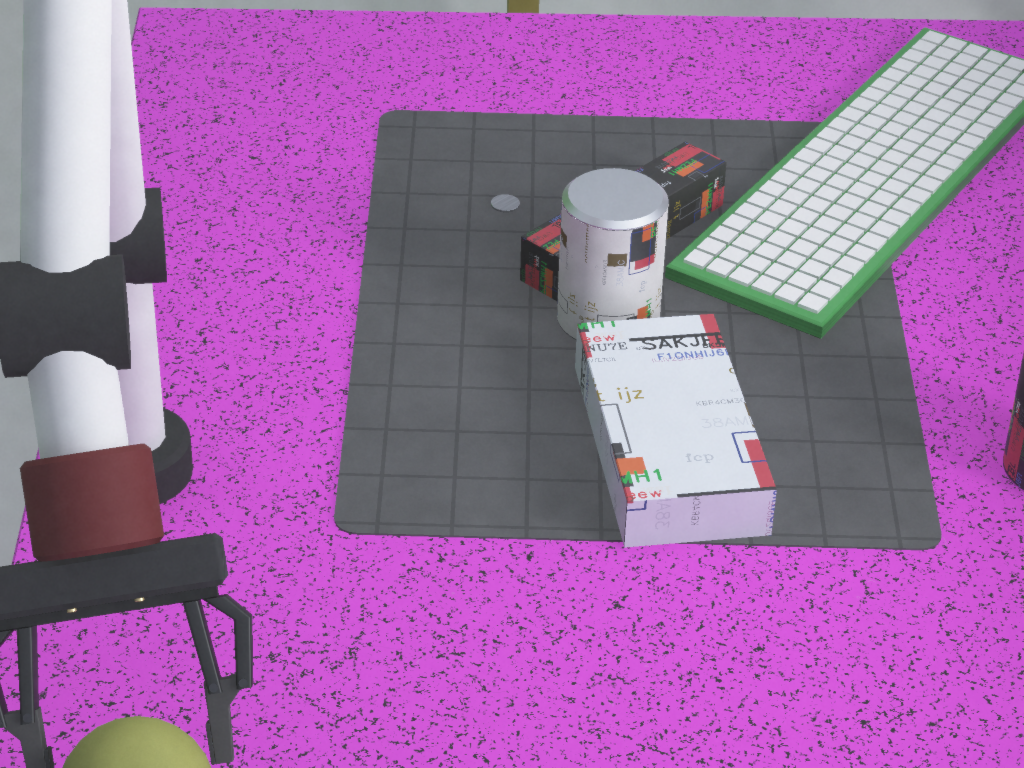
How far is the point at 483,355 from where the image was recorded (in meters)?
1.688

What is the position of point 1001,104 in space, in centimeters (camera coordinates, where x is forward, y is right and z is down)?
(194.3, 39.8, -22.8)

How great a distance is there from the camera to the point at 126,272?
144.5 cm

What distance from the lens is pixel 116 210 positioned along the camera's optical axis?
141.5 cm

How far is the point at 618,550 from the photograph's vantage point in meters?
1.532

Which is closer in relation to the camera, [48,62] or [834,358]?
[48,62]

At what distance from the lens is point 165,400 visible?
1642mm

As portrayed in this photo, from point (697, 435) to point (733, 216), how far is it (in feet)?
0.970

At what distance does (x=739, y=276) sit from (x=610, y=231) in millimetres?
151

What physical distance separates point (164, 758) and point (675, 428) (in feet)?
1.644

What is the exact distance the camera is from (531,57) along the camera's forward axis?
2.019 metres

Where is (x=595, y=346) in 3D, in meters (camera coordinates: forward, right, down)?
(1.632, 0.057, -0.026)

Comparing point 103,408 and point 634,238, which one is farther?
point 634,238

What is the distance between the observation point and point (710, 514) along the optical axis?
1.524 meters

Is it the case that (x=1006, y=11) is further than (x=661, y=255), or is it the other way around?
(x=1006, y=11)

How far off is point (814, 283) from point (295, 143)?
442 millimetres

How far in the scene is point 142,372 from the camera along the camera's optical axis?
1.504 meters
